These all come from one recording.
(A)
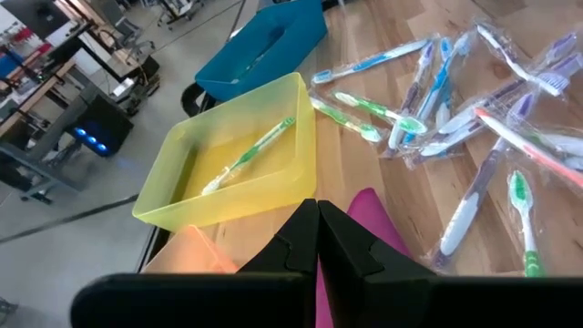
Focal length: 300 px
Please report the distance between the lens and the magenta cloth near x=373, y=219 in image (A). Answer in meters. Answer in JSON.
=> {"answer_m": 0.29}
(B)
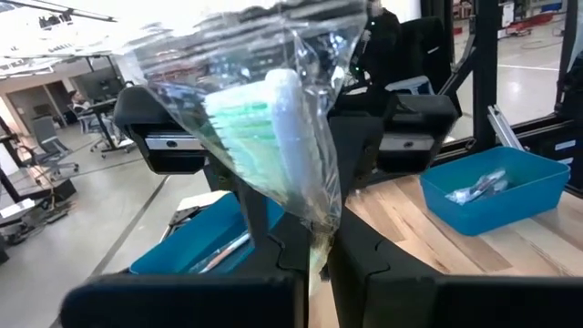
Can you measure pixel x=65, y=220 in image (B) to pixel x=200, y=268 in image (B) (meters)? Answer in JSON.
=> {"answer_m": 3.55}
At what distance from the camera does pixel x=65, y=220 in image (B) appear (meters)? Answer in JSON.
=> {"answer_m": 3.17}
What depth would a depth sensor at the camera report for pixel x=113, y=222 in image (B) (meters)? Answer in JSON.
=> {"answer_m": 2.86}
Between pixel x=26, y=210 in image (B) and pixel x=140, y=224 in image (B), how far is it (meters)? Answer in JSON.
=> {"answer_m": 1.59}
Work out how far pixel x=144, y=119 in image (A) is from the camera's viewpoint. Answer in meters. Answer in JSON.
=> {"answer_m": 3.63}
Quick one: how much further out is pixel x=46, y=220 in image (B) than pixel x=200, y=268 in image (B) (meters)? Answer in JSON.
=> {"answer_m": 2.66}
